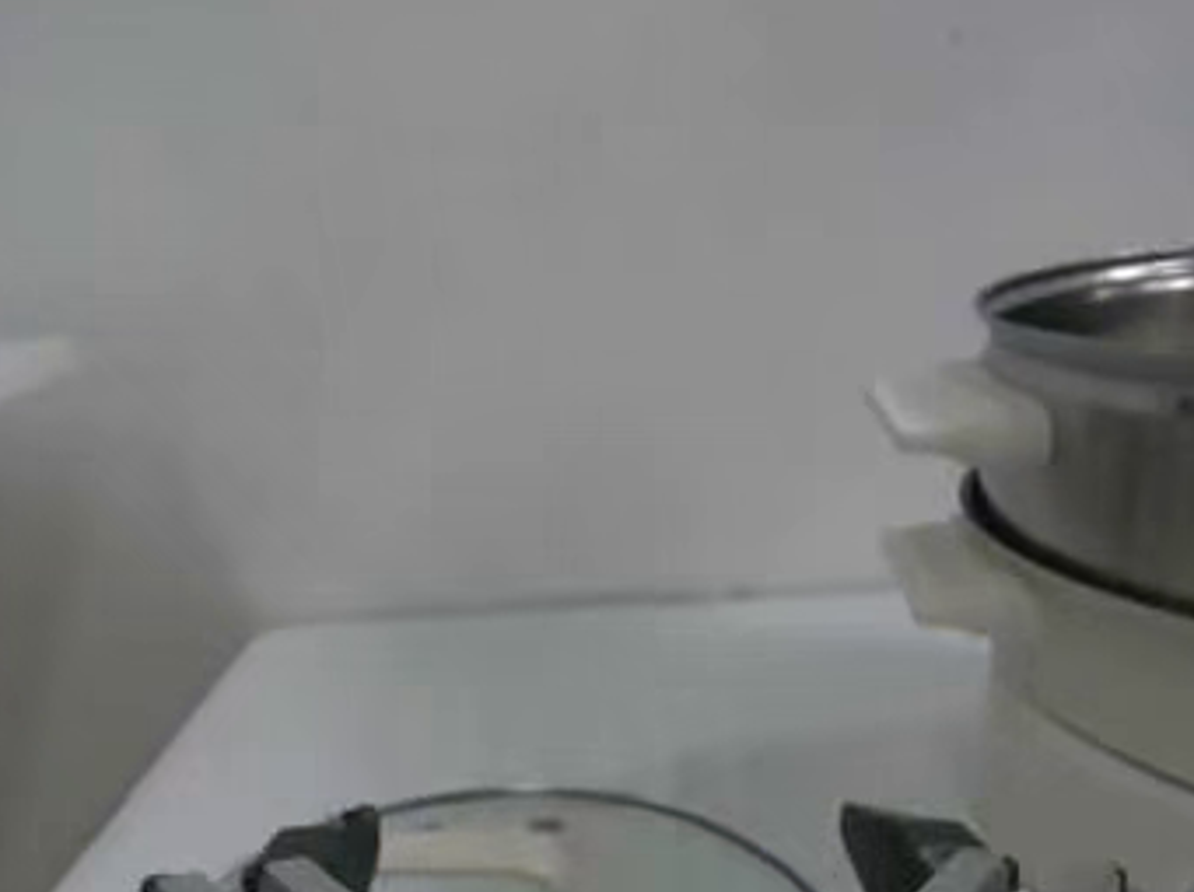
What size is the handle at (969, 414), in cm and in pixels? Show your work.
Real size ≈ 5.3 cm
Endpoints: (877, 414), (1045, 414)
Size in pixels = 1045 - 877 = 168 px
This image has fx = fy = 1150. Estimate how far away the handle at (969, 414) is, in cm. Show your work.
Depth = focal length · real size / size in pixels = 1150 · 5.3 / 168 = 36.3 cm
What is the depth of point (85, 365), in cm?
72.4
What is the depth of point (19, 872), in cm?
85.5
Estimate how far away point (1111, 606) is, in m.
0.336
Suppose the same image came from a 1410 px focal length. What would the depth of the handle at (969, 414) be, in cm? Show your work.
Depth = focal length · real size / size in pixels = 1410 · 5.3 / 168 = 44.5 cm
